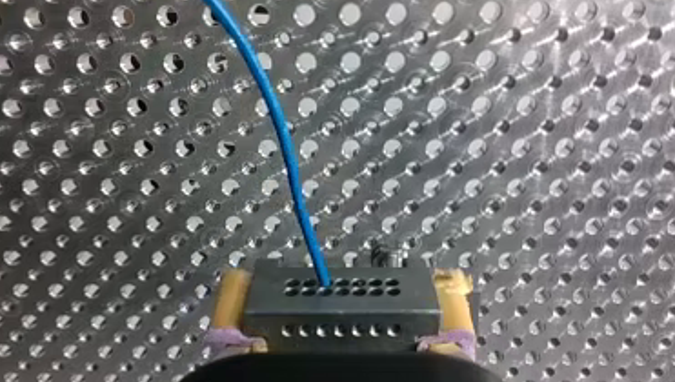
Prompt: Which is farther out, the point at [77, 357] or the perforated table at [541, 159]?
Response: The point at [77, 357]

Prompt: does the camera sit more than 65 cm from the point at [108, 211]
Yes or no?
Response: No

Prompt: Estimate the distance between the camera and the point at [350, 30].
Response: ~25.1 cm

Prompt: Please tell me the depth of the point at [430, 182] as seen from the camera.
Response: ~27.9 cm

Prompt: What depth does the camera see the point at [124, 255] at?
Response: ~29.8 cm

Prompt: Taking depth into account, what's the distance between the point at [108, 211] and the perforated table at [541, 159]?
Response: ~22.2 cm

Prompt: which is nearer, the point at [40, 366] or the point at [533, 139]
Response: The point at [533, 139]

